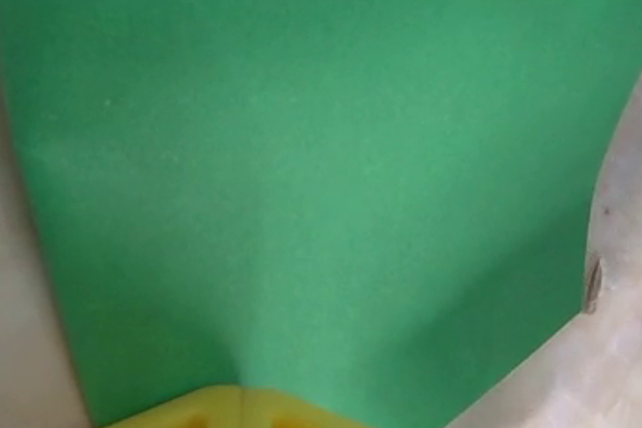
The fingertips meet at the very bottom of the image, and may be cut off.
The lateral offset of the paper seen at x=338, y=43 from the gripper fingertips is 1.2 centimeters to the right.
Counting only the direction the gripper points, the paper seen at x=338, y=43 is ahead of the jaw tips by 1.8 centimeters.
